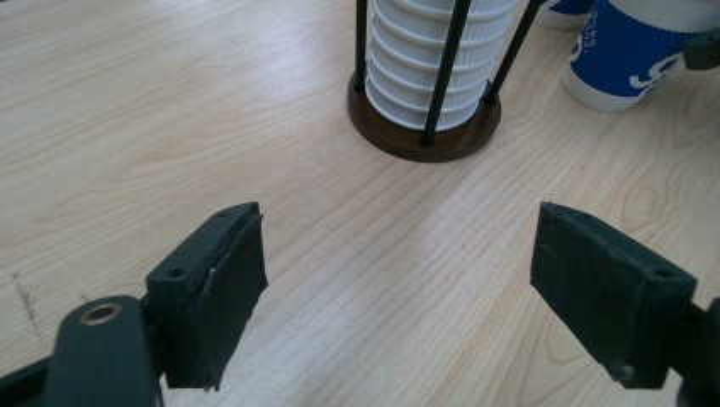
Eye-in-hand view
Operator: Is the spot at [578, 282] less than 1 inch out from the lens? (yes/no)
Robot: No.
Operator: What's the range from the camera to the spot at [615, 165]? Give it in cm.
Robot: 25 centimetres.
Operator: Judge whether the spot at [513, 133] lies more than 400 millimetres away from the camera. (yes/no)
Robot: No.
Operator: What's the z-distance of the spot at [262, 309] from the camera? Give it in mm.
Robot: 177 millimetres.
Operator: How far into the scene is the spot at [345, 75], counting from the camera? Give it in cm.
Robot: 28 centimetres.
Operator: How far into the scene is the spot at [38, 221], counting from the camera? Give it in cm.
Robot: 20 centimetres.
